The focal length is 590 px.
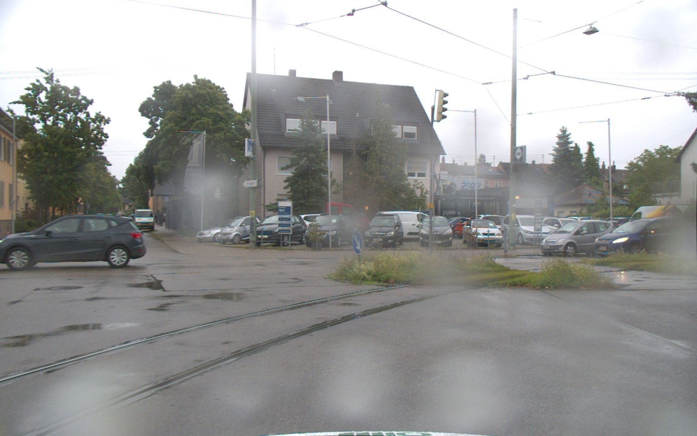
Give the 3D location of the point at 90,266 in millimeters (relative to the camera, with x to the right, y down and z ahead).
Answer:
(-7869, 1487, 17516)

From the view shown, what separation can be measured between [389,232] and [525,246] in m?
7.47

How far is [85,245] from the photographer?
16761 mm

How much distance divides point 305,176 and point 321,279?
28.7 metres

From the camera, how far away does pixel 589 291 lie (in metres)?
12.6

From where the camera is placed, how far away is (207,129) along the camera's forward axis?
4121 centimetres

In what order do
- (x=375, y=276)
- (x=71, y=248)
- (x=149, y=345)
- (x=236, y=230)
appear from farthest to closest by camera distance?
(x=236, y=230), (x=71, y=248), (x=375, y=276), (x=149, y=345)

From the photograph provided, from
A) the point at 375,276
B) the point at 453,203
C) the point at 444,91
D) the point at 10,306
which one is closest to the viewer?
the point at 10,306

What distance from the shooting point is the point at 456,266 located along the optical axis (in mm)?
15949

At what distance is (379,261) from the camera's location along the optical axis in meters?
14.8

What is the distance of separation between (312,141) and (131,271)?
89.4 feet

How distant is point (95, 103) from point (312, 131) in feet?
57.7

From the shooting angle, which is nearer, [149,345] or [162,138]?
[149,345]

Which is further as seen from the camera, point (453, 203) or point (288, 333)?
point (453, 203)

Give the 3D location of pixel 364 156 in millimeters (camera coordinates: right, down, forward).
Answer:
(855, -4684, 49578)

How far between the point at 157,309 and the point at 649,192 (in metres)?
64.4

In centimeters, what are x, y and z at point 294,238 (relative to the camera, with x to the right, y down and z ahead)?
(-320, 123, 3148)

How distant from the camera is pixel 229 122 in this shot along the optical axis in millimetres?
42973

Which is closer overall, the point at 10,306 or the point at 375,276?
the point at 10,306

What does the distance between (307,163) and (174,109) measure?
12.7 meters

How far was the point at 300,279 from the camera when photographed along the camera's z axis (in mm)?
14027

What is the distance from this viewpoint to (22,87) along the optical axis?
46728 millimetres

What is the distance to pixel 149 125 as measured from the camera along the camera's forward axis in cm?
4803
